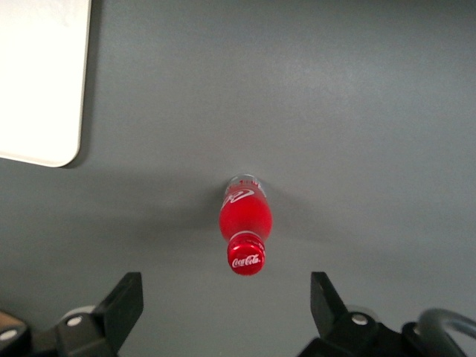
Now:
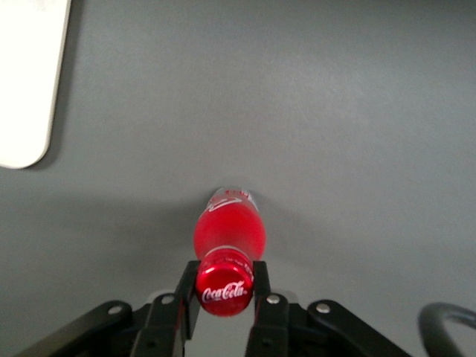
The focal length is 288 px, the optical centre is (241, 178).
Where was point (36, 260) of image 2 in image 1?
[75, 243]
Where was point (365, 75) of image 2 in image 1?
[358, 74]
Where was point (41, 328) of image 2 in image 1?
[84, 298]
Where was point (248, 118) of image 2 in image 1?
[253, 116]
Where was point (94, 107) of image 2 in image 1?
[117, 111]
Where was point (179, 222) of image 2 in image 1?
[195, 209]
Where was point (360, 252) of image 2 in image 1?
[352, 230]
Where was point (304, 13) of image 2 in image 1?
[302, 17]
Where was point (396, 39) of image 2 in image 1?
[387, 39]
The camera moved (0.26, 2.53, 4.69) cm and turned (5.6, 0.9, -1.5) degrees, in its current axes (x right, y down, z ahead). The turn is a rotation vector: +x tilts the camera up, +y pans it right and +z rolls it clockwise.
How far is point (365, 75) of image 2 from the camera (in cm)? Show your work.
In image 1: (358, 74)
Lens distortion: small
Corrected for the turn = (358, 74) rotated by (-5.6, -0.9, 1.5) degrees = (352, 108)
Parallax in y = 108 - 75 = 33 px
Pixels from centre = 108 - 178 = -70 px
Depth = (focal length * move down - pixels from centre * move ahead) / parallax = (288 * 2.53 - (-70) * 4.69) / 33 = (728.64 - (-328.3)) / 33 = 1056.94 / 33 = 32.0 cm
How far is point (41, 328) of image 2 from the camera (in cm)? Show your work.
In image 1: (84, 298)
Lens distortion: small
Corrected for the turn = (84, 298) rotated by (-5.6, -0.9, 1.5) degrees = (67, 329)
Parallax in x = 67 - 41 = 26 px
Pixels from centre = 67 - 241 = -174 px
Depth = (focal length * move right - pixels from centre * move ahead) / parallax = (288 * 0.26 - (-174) * 4.69) / 26 = (74.88 - (-816.06)) / 26 = 890.94 / 26 = 34.3 cm
